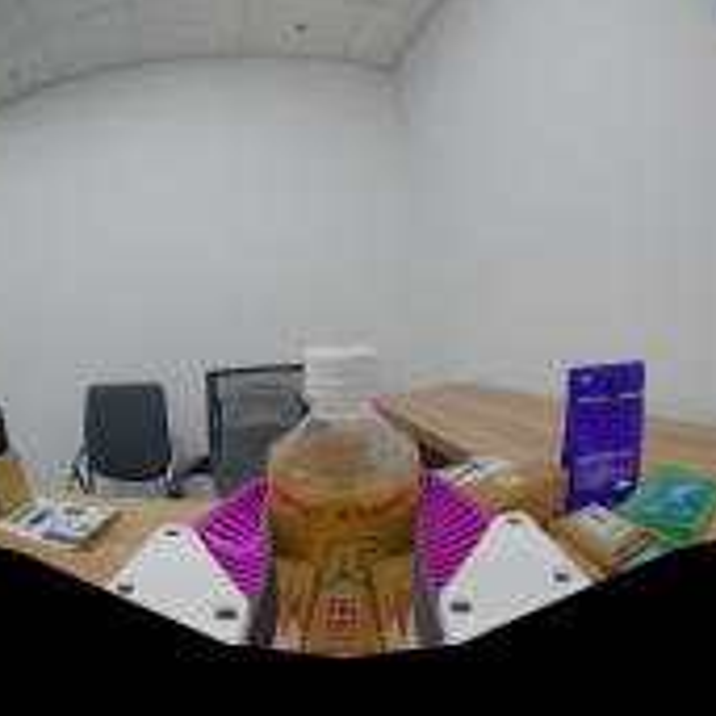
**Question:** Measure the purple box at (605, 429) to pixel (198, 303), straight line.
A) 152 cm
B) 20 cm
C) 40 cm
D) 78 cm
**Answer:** A

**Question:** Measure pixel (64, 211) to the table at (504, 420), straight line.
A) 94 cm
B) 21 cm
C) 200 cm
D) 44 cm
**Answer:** C

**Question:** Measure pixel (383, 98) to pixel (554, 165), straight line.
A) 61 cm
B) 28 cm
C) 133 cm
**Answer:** C

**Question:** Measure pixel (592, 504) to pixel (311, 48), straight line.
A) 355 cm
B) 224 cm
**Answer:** B

